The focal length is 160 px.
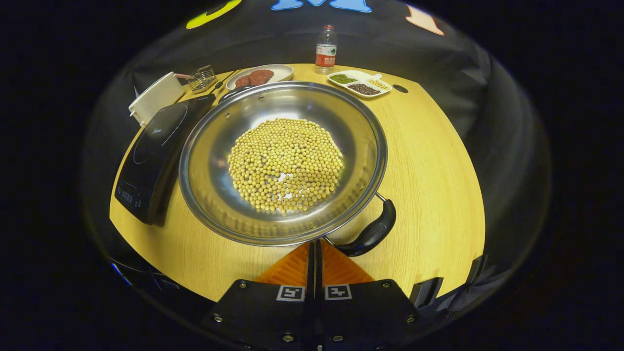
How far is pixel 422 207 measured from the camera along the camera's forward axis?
0.19 metres

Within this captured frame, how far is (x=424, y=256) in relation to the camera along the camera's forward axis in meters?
0.15

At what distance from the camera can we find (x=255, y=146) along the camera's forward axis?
21.6 cm

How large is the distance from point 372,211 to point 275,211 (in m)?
0.12

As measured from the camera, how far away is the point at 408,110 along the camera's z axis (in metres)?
0.30

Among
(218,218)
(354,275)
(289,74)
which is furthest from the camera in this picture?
(289,74)

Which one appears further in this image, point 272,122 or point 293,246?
point 272,122

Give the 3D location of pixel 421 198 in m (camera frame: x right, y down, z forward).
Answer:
(0.170, 0.033, 0.198)

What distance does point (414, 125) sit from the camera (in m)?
0.28

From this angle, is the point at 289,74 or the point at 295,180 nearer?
the point at 295,180

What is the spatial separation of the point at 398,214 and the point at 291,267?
6.46 inches

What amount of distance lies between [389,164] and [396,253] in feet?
0.50

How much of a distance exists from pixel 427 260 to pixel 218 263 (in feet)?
0.96

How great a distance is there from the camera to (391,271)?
150mm

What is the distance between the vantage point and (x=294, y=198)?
18.4 cm

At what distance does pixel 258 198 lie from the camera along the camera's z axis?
18.2 centimetres

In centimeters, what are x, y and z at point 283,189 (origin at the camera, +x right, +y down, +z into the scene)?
(-3.6, 1.4, 18.9)
